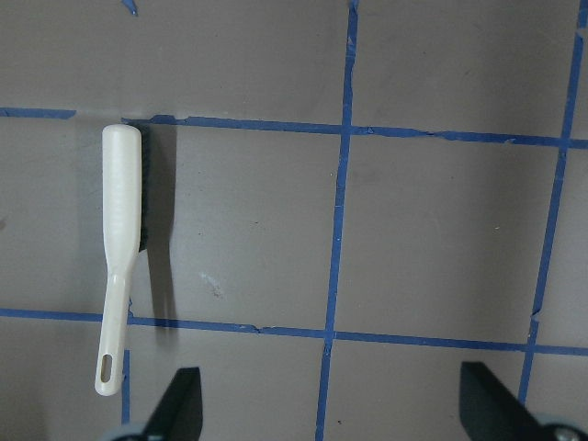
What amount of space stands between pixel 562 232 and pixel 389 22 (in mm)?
302

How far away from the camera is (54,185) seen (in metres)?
0.491

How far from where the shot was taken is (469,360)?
0.509 meters

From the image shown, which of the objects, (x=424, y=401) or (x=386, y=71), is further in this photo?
(x=424, y=401)

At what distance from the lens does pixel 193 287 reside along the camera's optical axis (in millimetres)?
506

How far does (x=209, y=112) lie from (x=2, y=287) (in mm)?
331

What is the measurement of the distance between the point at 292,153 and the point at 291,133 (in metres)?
0.022

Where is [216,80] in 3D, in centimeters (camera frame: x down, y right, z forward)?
(-15.3, -8.7, 46.5)

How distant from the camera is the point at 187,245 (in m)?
0.498

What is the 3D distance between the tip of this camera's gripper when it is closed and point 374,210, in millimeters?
339

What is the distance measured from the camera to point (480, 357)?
508 millimetres

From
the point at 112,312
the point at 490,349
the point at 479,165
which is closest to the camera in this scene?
the point at 112,312

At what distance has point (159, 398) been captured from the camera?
20.95 inches

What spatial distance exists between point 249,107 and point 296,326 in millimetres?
260

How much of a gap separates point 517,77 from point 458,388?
36.2 centimetres

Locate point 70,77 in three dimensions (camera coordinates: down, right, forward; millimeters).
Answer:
(-158, -249, 470)

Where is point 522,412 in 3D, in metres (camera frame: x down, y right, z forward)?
(0.051, 0.060, 0.112)

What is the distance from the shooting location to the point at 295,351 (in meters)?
0.515

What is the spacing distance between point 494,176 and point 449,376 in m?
0.242

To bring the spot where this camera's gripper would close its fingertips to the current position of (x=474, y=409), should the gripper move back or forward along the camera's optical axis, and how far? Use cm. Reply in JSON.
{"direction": "back", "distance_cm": 2.6}

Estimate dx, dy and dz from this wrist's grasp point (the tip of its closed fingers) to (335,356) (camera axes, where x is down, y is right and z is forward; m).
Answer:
(0.105, 0.036, 0.354)

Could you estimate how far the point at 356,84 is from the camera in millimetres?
461

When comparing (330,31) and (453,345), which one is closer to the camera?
(330,31)

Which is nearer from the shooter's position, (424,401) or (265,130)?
(265,130)

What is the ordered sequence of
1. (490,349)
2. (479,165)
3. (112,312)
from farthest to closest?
(490,349) → (479,165) → (112,312)

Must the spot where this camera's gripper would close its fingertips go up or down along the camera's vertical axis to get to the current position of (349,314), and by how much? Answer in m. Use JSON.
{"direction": "down", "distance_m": 0.054}

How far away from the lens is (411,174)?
0.475m
